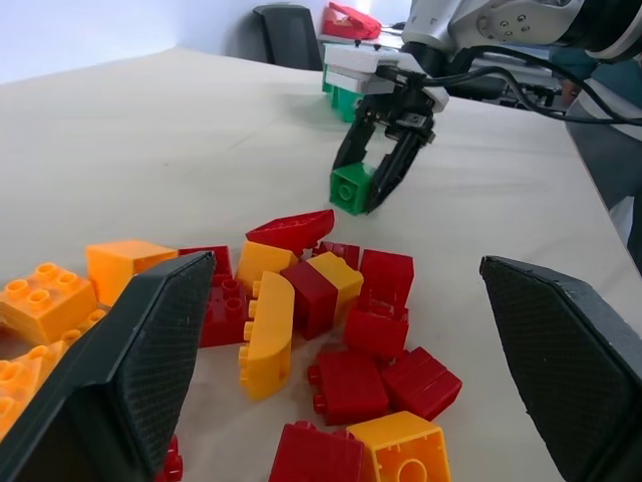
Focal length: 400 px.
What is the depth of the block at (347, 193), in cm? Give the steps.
Real size ≈ 4.0 cm
Edges: (344, 210), (353, 164)
Apparent size = sqrt((353 - 344)^2 + (210 - 164)^2) = 47 px
Distance from the camera = focal length * real size / apparent size = 400 * 4.0 / 47 = 34.0 cm
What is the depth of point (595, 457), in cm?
6.3
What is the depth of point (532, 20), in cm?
28.9
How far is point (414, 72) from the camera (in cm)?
28.9
